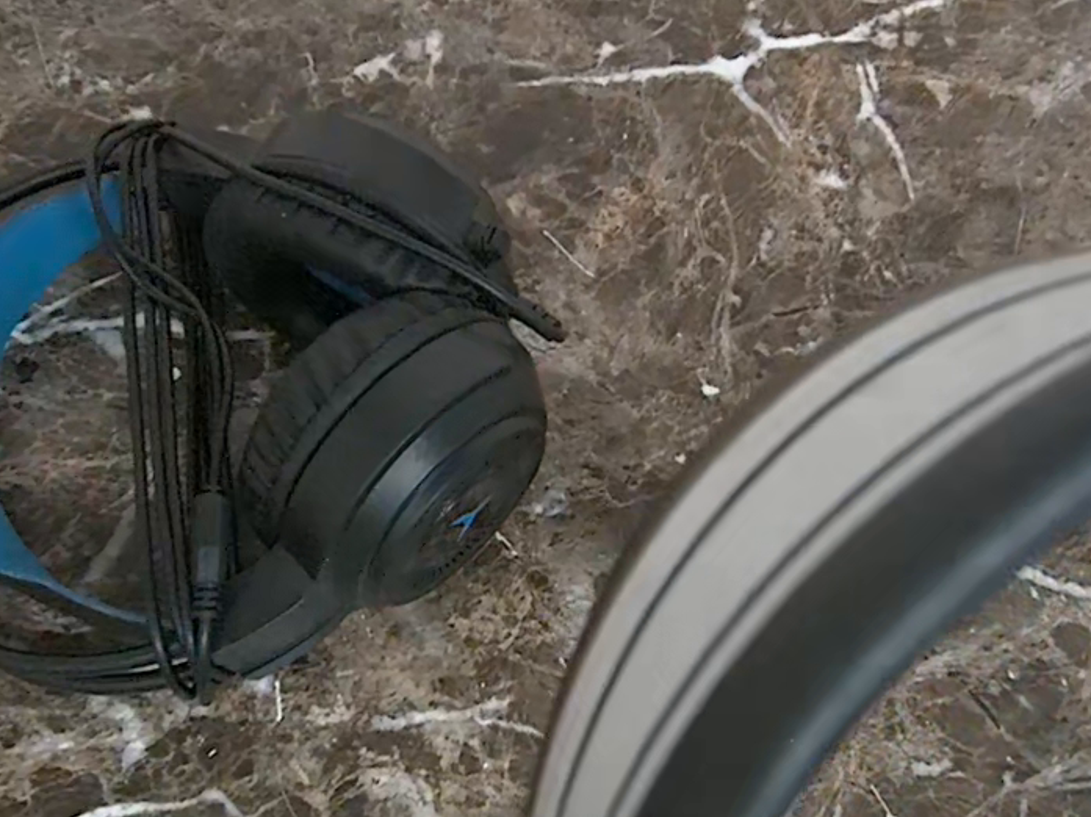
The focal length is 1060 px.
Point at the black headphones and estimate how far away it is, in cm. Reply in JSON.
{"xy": [329, 227], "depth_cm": 31.2}
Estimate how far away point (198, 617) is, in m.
0.297
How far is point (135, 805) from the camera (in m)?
0.336
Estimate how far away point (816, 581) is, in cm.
6.5
